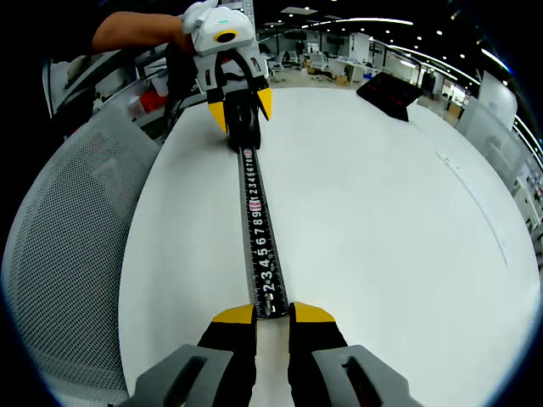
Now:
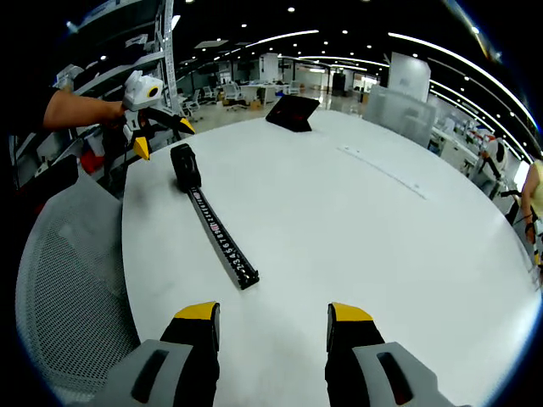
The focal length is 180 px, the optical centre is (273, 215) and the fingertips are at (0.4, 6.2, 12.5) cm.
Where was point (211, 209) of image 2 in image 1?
[261, 181]
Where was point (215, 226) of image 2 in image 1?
[256, 204]
